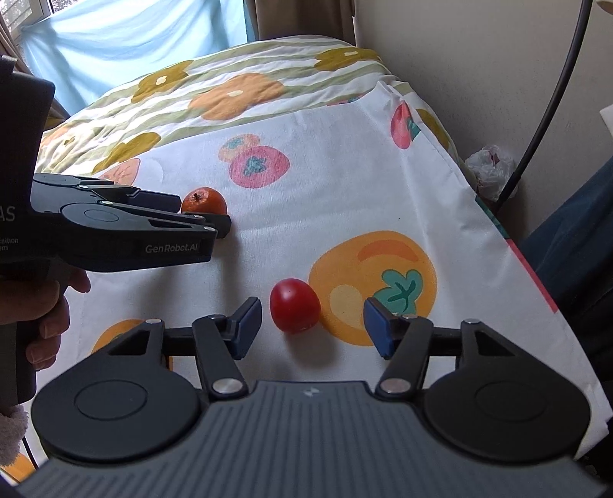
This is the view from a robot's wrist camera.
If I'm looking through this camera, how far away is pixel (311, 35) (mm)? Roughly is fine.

Roughly 1044 mm.

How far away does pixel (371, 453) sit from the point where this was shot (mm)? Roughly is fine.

Roughly 38 mm.

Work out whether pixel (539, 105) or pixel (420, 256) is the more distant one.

Pixel (539, 105).

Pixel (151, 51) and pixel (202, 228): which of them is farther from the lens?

Pixel (151, 51).

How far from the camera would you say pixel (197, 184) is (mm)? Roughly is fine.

Roughly 260 mm.

